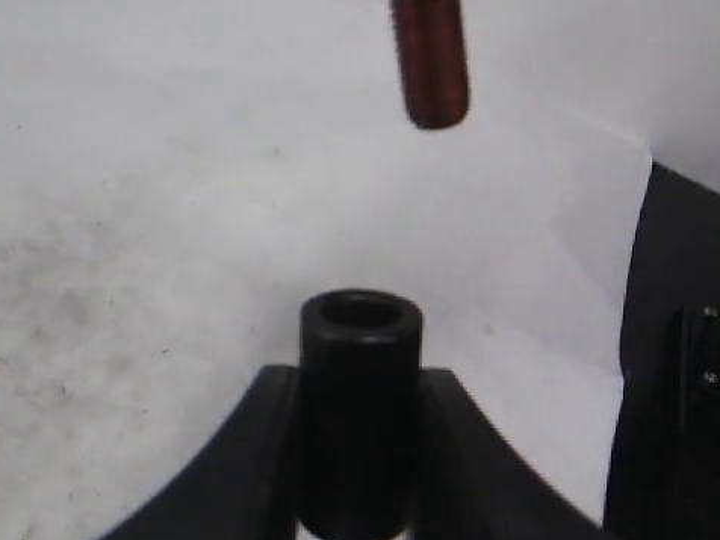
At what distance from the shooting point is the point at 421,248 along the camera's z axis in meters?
0.468

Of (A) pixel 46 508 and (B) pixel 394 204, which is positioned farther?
(B) pixel 394 204

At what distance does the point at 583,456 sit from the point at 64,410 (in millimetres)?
244

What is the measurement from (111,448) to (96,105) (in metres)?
0.256

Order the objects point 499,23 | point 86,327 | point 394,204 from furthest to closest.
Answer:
point 499,23
point 394,204
point 86,327

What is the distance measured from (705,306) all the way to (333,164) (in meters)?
0.273

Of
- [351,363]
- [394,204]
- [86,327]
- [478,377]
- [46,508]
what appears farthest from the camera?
[394,204]

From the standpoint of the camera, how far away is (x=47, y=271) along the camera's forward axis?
14.02 inches

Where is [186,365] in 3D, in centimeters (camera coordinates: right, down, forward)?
(-7.9, 4.3, 34.2)

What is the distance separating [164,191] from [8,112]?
107 millimetres

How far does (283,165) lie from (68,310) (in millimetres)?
189

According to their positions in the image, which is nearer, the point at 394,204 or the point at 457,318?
the point at 457,318

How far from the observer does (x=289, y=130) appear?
52.5 centimetres

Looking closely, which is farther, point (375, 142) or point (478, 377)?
point (375, 142)

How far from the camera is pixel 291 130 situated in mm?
526

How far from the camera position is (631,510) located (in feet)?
1.192

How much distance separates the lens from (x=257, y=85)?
561mm

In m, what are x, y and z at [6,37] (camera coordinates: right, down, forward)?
(-0.240, -0.159, 0.499)

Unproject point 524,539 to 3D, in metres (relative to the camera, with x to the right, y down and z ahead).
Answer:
(0.015, 0.025, 0.073)

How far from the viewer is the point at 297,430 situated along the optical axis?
10.8 cm

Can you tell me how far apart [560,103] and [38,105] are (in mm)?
457

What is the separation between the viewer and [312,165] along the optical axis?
0.500 metres

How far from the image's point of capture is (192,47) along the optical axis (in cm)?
57.4
